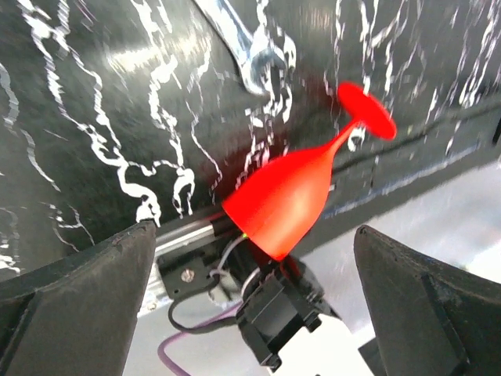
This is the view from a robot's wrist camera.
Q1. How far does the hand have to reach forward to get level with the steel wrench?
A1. 18.8 centimeters

